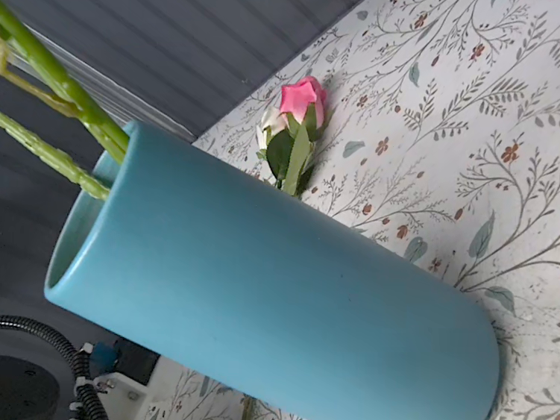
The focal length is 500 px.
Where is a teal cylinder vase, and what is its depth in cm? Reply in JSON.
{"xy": [200, 263], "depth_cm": 17.6}
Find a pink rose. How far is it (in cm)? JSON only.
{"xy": [300, 95], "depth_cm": 55.3}
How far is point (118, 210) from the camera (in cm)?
16.2
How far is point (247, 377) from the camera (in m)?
0.209
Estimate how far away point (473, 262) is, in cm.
33.0
